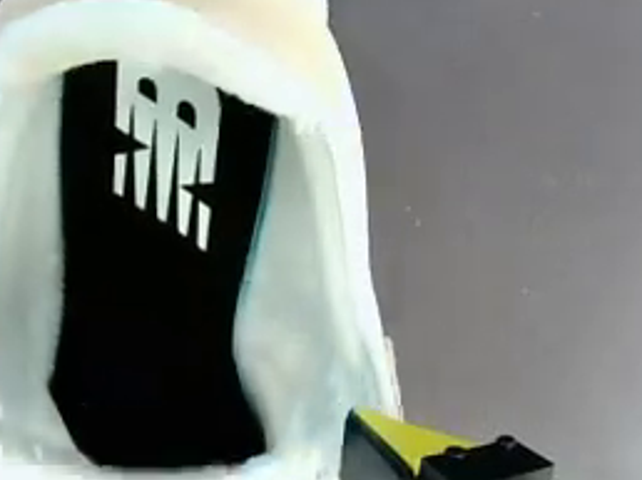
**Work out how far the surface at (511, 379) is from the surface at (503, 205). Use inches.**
3.8 in.

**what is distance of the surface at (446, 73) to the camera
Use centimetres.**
18.7 cm.

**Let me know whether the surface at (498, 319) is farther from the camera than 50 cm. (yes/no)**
No.

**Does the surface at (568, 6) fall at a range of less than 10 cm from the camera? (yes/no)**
No.

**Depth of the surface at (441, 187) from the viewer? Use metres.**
0.204 m.

